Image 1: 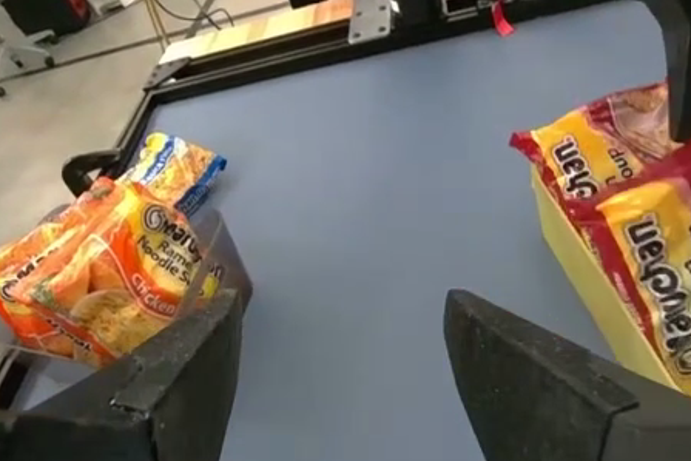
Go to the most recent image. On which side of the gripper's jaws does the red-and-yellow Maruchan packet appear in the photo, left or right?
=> Right.
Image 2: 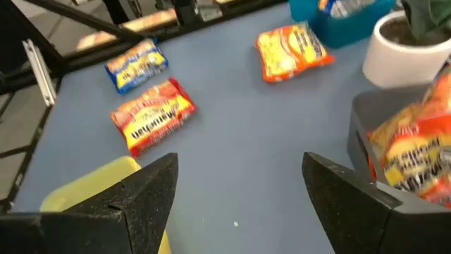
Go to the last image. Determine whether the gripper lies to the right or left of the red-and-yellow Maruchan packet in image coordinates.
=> Right.
